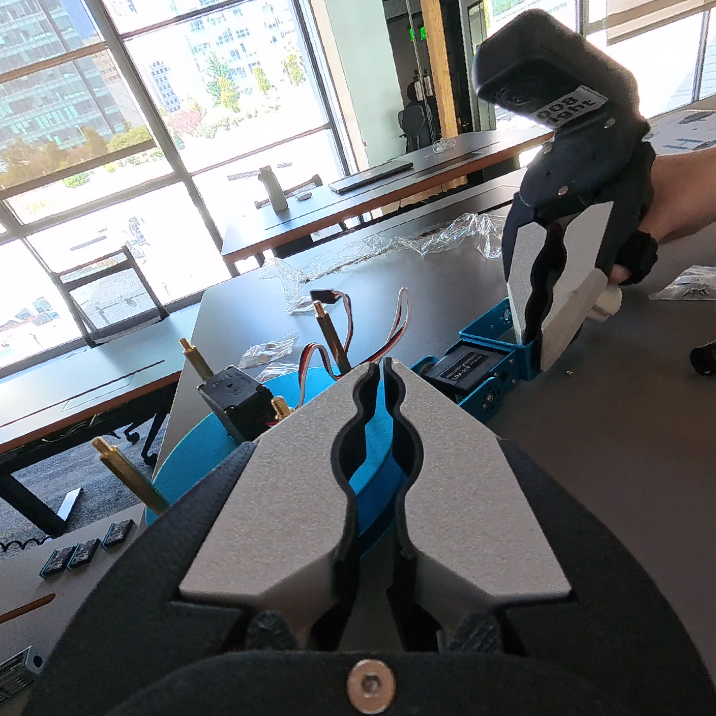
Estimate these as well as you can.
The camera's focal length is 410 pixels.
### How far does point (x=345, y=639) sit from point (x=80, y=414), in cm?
approximately 163 cm

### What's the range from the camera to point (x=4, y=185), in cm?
approximately 309 cm

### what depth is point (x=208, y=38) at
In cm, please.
approximately 303 cm

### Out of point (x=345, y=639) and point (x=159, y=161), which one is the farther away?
point (x=159, y=161)

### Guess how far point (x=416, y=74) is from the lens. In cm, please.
approximately 309 cm

